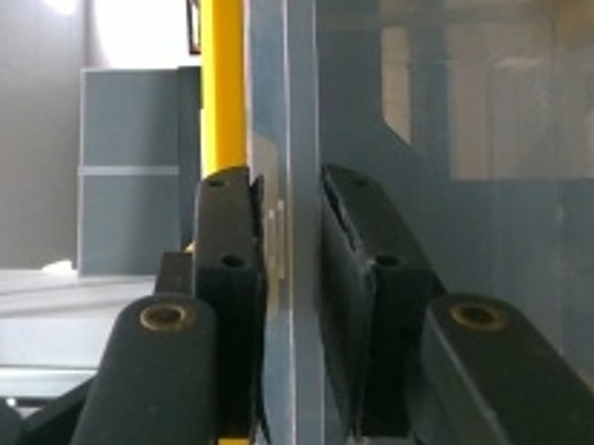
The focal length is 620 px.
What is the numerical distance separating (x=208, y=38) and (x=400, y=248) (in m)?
0.07

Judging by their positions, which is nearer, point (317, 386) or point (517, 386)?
point (517, 386)

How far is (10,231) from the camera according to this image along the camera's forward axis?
2703 mm

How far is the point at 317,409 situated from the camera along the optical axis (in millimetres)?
94

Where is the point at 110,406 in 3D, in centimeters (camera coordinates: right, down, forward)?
(-1.8, 1.8, 6.0)

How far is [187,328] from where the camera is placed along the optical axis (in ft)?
0.24

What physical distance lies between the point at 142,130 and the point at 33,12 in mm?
1544

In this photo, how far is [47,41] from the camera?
3065mm

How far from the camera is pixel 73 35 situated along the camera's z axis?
3.35m

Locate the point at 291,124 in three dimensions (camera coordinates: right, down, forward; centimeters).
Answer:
(-0.1, -1.5, 9.3)

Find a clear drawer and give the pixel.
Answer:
[483,127]

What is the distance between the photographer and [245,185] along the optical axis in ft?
0.33

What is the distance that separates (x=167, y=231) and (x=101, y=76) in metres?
0.54

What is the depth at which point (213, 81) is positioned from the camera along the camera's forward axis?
5.04 inches

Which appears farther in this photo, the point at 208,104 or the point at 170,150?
the point at 170,150

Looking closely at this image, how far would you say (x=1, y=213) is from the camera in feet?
8.66

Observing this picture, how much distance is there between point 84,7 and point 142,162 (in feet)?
6.62

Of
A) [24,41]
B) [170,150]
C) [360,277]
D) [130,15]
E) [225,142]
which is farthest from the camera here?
[130,15]
